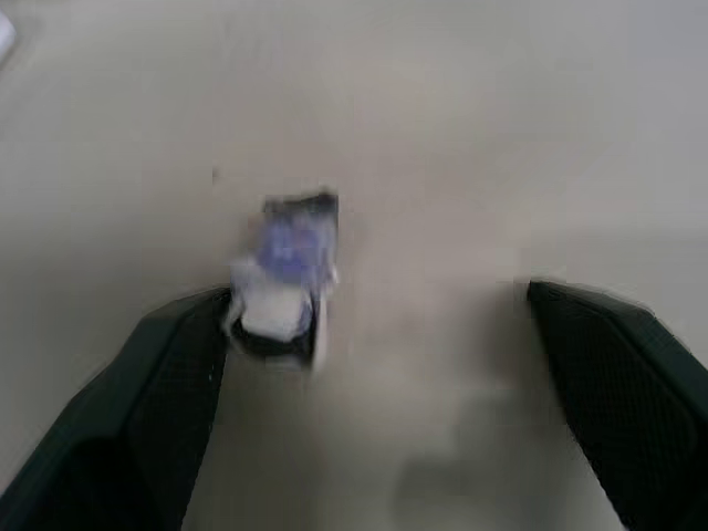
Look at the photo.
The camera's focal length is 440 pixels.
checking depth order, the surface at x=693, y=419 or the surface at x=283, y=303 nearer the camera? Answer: The surface at x=693, y=419
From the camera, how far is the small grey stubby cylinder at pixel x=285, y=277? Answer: Roughly 0.089 m
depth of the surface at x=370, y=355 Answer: Roughly 0.096 m
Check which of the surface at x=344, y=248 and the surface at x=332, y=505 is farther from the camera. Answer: The surface at x=344, y=248
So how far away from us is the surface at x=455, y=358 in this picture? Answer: Roughly 0.095 m
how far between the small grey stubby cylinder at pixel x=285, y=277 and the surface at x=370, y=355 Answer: Roughly 0.025 m
